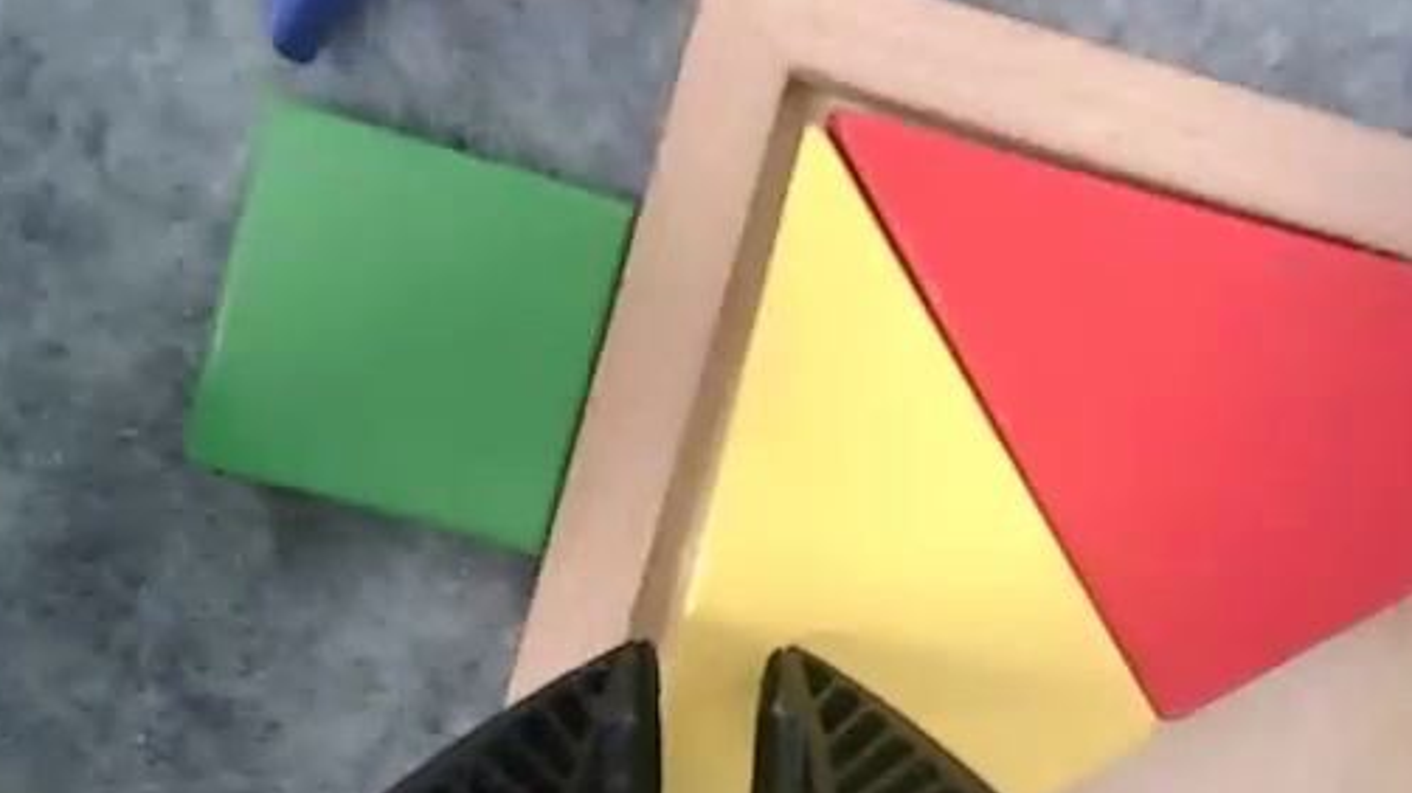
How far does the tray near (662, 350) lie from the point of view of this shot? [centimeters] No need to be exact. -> 12 centimeters
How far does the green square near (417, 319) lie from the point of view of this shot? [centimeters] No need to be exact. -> 12 centimeters
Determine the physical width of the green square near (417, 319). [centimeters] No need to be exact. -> 4 centimeters
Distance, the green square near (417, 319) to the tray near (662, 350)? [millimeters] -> 23 millimeters
